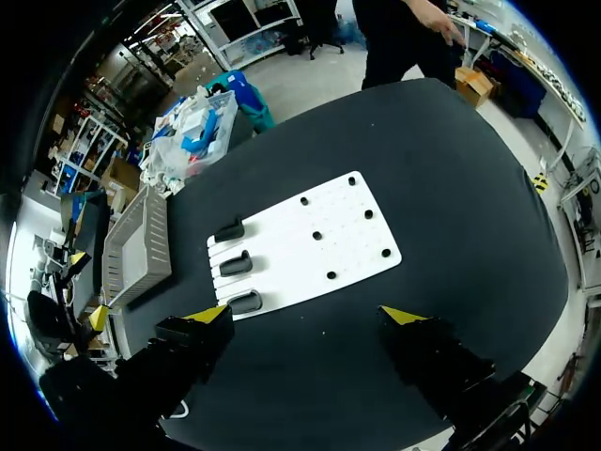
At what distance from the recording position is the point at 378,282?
0.842 ft

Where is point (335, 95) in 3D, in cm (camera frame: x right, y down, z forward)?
(27.4, -124.4, 141.8)

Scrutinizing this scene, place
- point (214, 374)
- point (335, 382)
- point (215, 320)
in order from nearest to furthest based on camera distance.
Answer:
1. point (215, 320)
2. point (335, 382)
3. point (214, 374)

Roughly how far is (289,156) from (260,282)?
235 millimetres

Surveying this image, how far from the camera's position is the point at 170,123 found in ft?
3.05

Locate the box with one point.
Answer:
[142, 248]

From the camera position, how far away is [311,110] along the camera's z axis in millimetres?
379

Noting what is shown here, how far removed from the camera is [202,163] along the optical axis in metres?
0.54

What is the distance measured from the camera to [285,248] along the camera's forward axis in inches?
11.80

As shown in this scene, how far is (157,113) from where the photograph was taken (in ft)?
8.33

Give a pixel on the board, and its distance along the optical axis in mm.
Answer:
[310,240], 293 mm

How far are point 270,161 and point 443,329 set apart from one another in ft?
1.24

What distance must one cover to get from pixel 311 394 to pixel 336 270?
204mm

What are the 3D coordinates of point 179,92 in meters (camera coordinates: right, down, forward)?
(-2.408, -2.767, 2.489)

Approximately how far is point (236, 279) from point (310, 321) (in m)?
0.14

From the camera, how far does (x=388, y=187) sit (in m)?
0.29

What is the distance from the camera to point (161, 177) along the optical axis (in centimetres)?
74.7

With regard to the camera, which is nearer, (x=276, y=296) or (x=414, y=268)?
(x=414, y=268)

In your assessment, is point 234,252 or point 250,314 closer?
point 250,314
